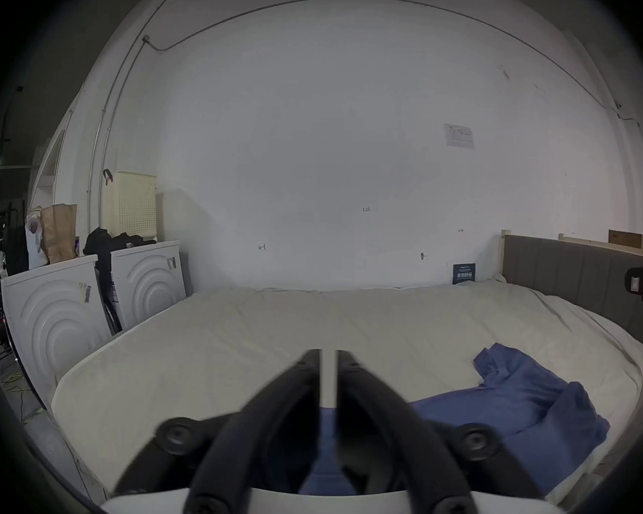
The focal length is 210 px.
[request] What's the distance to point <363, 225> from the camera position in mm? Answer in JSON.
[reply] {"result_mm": 1171}
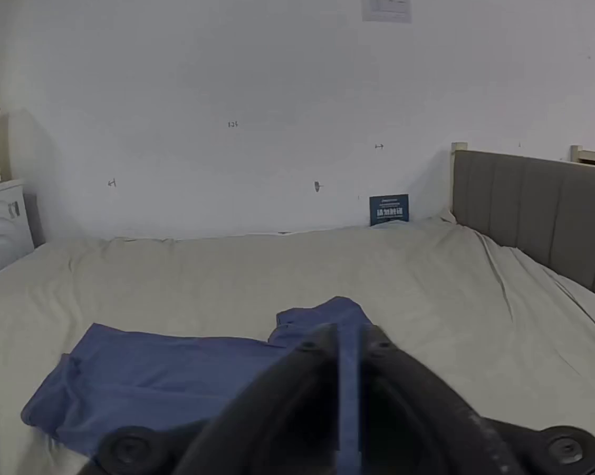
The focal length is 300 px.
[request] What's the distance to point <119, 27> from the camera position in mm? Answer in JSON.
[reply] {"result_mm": 1030}
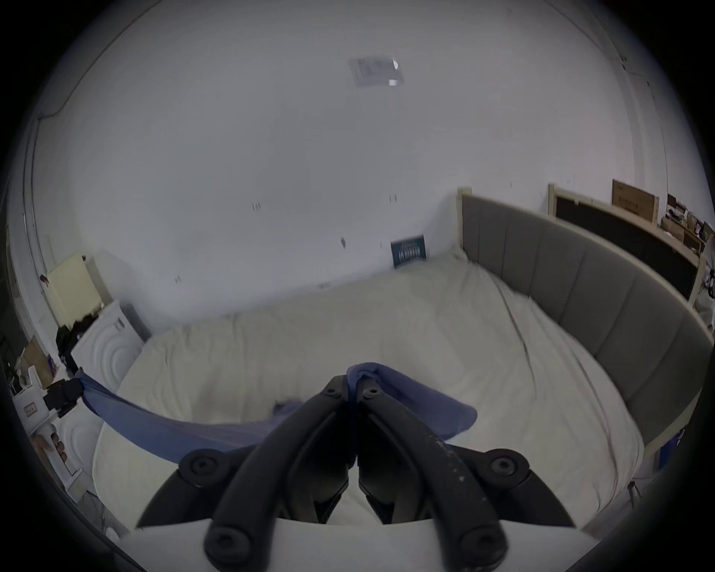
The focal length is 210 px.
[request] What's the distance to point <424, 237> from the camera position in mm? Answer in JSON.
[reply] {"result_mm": 1009}
